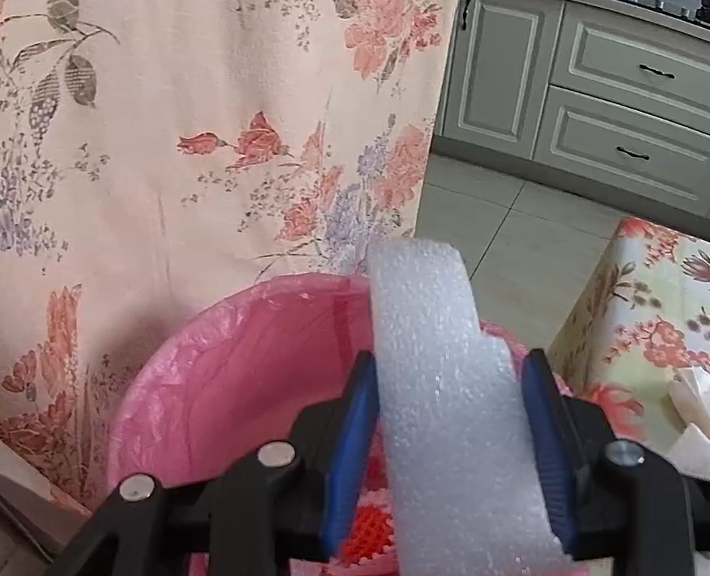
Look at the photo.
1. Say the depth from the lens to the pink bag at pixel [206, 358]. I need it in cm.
27.8
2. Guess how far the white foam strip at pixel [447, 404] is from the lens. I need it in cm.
10.5
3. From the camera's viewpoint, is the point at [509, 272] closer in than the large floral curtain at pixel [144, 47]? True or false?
false
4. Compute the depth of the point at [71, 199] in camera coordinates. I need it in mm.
241
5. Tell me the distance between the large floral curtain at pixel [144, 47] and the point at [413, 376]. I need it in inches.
9.9
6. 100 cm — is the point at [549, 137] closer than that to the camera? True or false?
false
